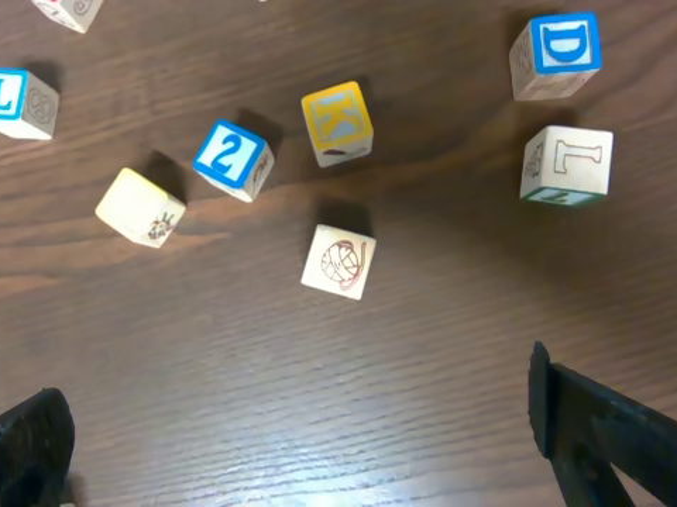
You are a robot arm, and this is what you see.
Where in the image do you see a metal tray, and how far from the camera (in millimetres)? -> Not found.
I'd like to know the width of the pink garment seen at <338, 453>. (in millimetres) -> No pink garment in view.
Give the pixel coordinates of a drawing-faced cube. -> <340, 261>
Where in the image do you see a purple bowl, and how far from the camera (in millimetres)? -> Not visible.
